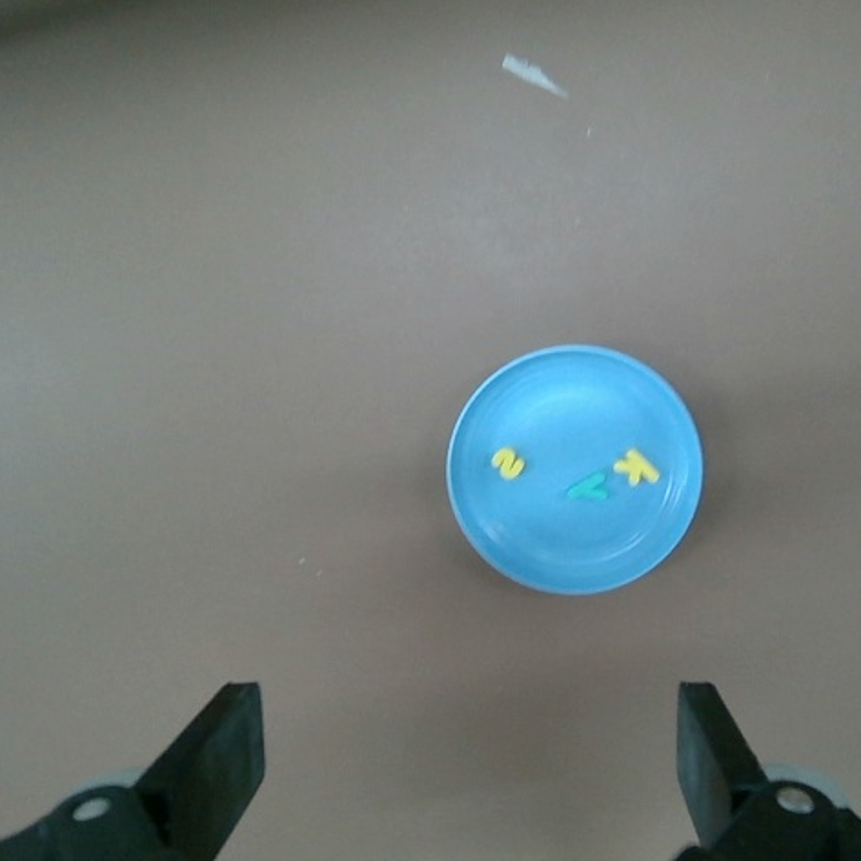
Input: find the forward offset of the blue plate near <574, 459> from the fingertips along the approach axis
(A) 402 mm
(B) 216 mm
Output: (A) 402 mm
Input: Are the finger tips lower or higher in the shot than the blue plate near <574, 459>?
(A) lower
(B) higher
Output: (A) lower
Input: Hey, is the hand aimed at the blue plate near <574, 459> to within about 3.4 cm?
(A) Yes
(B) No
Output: (B) No
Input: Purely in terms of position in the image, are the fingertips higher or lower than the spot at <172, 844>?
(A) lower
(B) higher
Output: (B) higher
